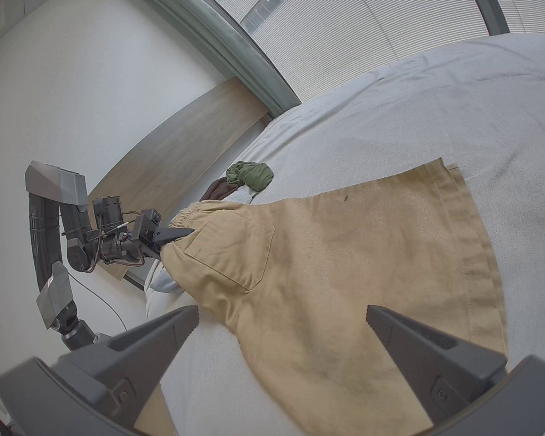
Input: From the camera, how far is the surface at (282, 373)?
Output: It's about 13.9 cm away.
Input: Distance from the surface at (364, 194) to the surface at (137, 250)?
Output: I'd say 36.2 cm.
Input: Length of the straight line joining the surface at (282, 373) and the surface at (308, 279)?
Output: I'd say 10.4 cm.
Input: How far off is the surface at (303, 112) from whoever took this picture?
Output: Its depth is about 86.0 cm.
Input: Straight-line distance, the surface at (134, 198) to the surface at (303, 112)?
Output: About 98.5 cm, straight-line.
